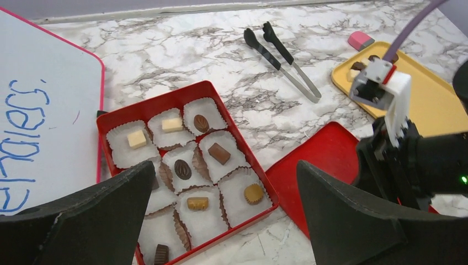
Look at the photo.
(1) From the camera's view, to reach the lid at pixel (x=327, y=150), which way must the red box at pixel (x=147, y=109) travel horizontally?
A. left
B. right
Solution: B
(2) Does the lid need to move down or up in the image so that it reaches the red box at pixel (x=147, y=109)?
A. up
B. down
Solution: A
